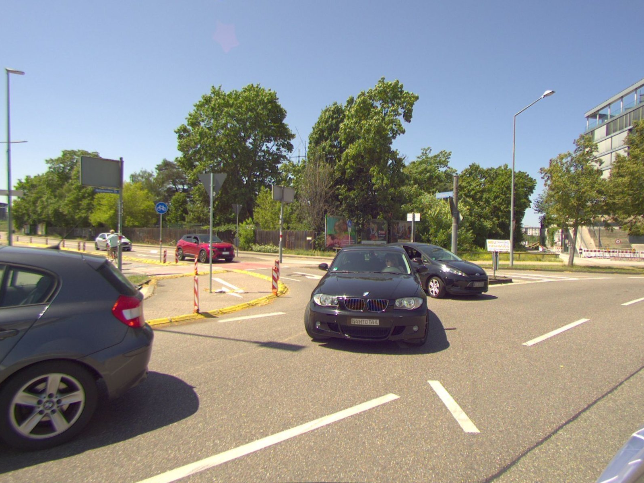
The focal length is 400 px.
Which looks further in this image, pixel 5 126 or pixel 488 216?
pixel 488 216

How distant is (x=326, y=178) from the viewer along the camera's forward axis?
34.8 m

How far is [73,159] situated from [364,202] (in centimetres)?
5920

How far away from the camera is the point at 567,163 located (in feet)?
92.0

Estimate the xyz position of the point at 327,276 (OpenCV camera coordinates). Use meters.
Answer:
(0.08, 0.53, 6.41)

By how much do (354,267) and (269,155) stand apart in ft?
155

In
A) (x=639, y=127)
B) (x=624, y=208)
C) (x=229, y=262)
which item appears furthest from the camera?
(x=639, y=127)

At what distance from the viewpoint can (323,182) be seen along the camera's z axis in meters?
35.7

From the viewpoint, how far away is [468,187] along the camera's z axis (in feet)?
219

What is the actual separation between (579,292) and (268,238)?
29.0m

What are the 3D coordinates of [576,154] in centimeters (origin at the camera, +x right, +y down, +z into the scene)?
(1710, -564, 2668)

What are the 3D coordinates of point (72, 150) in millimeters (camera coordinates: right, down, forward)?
(-43815, -15406, 70365)

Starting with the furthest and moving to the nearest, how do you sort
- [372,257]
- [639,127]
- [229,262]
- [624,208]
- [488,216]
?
[488,216]
[639,127]
[624,208]
[229,262]
[372,257]

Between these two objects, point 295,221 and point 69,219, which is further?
point 69,219

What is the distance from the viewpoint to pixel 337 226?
3534 centimetres

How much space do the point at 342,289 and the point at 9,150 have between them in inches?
735

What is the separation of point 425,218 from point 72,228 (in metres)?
60.4

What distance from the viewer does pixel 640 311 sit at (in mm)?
8526

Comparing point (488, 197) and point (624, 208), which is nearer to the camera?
point (624, 208)

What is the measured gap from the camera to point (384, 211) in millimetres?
35785

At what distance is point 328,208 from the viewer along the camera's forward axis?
34600 mm

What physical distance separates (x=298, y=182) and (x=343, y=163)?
6.19 metres

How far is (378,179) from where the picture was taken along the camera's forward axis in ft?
104
